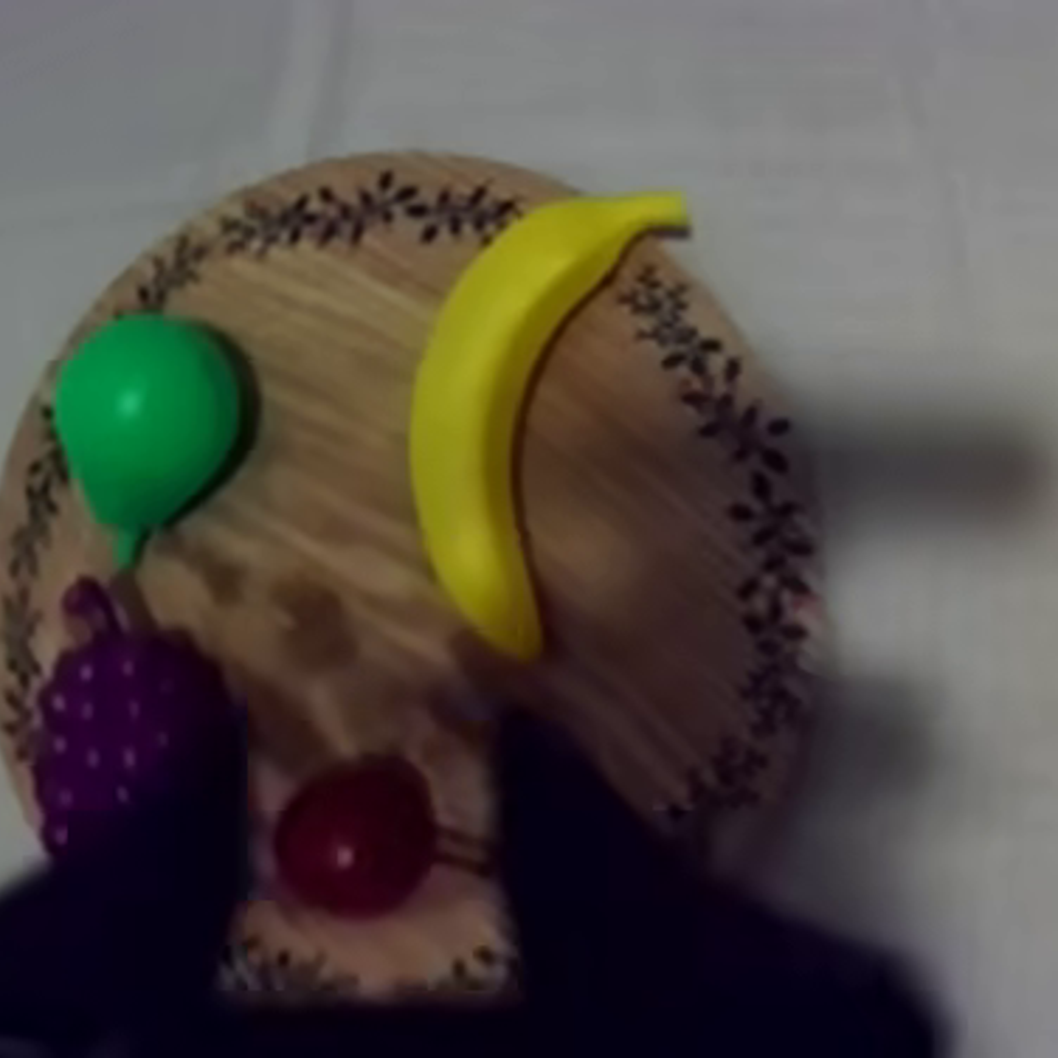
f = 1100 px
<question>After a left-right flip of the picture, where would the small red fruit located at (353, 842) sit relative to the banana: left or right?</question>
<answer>right</answer>
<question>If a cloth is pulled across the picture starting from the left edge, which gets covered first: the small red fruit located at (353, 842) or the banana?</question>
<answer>the small red fruit</answer>
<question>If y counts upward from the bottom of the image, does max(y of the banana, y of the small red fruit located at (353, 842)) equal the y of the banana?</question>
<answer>yes</answer>
